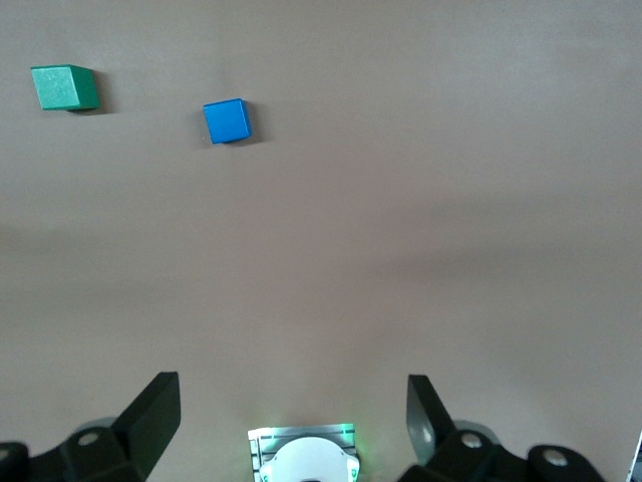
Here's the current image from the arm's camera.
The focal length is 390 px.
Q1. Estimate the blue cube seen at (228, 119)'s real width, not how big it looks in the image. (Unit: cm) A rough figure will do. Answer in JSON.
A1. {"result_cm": 5}

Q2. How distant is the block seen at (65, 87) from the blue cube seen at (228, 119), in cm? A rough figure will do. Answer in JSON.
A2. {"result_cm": 20}

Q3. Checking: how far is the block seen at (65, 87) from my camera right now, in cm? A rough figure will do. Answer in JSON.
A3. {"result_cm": 48}

